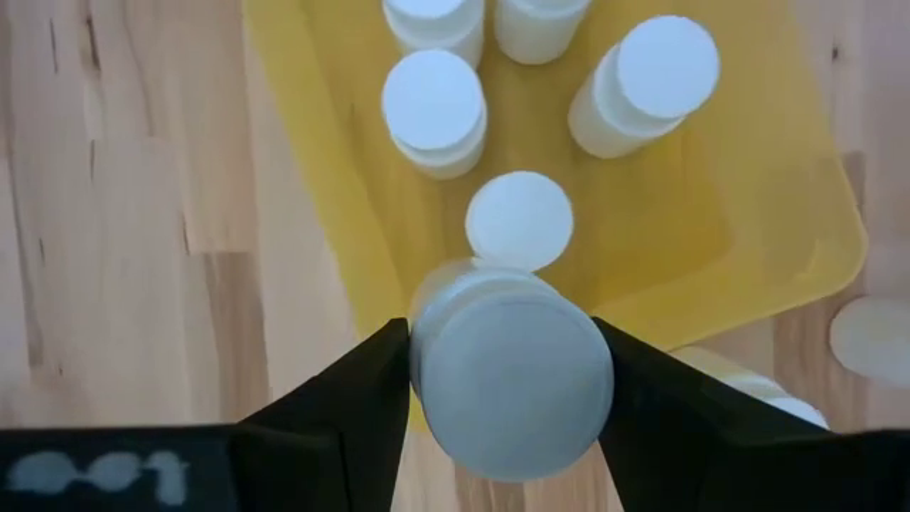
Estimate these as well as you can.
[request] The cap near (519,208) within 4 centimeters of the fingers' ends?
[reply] No
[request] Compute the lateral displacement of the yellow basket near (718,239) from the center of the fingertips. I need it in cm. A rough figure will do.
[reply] 12 centimeters right
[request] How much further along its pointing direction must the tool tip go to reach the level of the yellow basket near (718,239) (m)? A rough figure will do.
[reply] Around 0.13 meters
